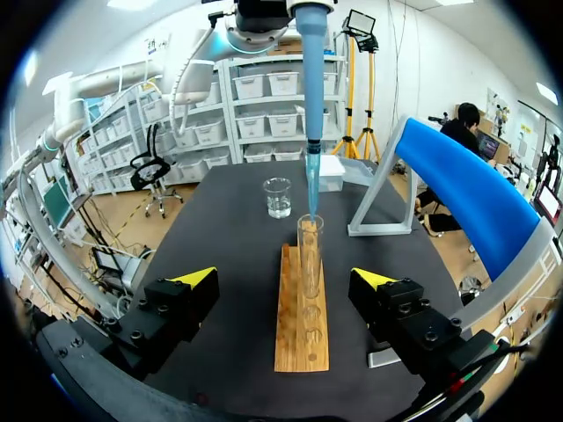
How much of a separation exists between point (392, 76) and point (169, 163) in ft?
10.436

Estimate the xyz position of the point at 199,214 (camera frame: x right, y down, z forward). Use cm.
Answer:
(-24.9, 2.5, 49.8)

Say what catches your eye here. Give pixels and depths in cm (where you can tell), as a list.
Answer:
- white tip box [332,172]: 51.1 cm
- beaker [279,198]
- tube [310,255]

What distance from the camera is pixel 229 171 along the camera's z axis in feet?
2.310

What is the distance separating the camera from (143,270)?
0.851 m

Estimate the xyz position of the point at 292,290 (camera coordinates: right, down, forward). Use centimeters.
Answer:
(1.2, 14.2, 28.7)

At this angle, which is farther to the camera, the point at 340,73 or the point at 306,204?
the point at 340,73

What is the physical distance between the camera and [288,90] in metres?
1.514

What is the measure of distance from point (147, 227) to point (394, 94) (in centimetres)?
338.7

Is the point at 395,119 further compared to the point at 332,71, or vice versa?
the point at 395,119

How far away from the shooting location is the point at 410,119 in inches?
8.95

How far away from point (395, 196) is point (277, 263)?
41.0 centimetres

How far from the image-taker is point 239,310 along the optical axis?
275mm

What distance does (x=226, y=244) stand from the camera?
40.1 centimetres

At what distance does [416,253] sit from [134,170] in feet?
10.456

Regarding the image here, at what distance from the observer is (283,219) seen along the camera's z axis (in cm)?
46.1

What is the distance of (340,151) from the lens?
1.954m

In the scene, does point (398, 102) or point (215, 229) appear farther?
point (398, 102)
